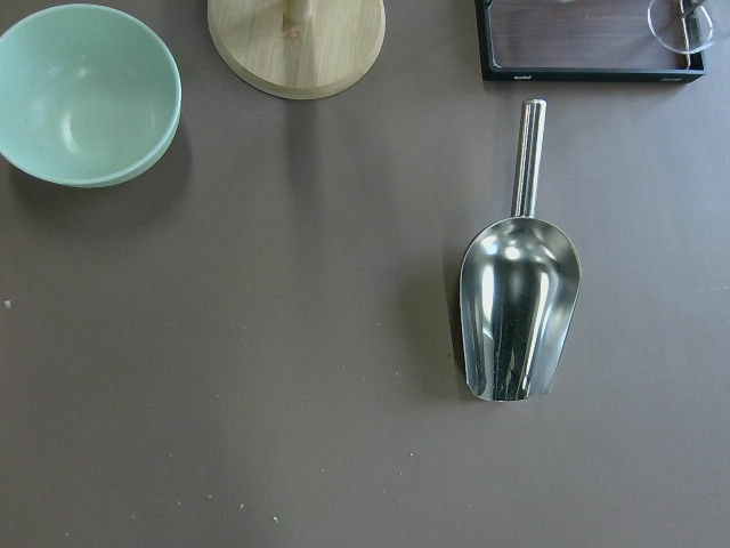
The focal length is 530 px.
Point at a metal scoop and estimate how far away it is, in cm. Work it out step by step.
Pixel: (520, 267)
Opposite edges: (467, 250), (574, 250)
Size in the image = 574 - 467 = 107 px
True size ≈ 8.4 cm
Distance from the camera = focal length × true size / size in the image = 530 × 8.4 / 107 = 41.6 cm
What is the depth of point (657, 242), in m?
0.472
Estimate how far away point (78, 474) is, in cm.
38.2
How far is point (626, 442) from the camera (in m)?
0.441
